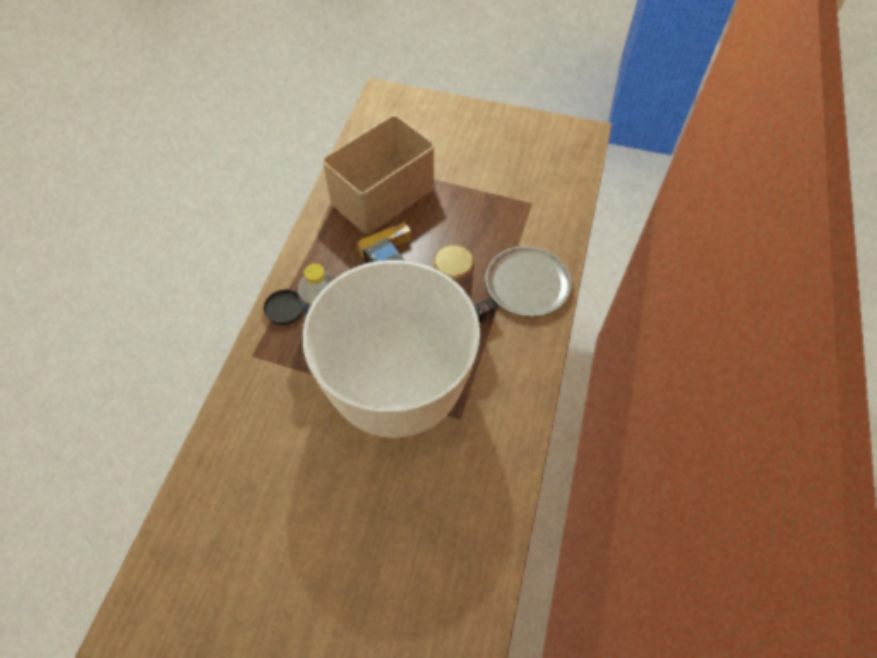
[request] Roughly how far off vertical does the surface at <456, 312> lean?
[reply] 7°
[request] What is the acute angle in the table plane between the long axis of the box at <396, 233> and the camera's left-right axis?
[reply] 29°
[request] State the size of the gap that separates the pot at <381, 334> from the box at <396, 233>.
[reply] 130 mm
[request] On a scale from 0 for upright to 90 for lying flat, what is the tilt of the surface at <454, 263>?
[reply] 90°
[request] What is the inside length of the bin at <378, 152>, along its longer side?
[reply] 173 mm
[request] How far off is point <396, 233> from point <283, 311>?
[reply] 245 mm
